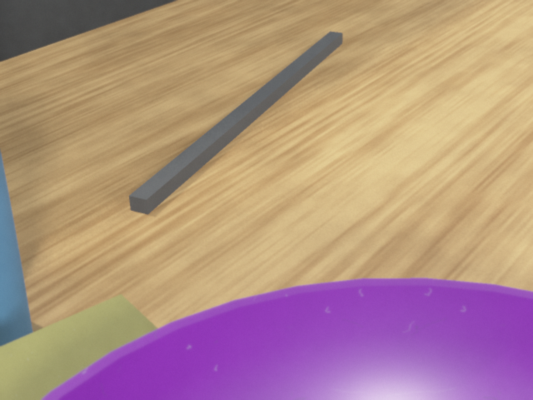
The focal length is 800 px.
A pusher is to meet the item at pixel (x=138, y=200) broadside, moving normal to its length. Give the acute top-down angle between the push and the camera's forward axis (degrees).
65
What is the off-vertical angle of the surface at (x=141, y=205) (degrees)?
0
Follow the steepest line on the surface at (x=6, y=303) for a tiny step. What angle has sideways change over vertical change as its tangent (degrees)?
2
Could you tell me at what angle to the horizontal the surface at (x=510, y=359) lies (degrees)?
68
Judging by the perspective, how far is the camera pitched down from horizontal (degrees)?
30
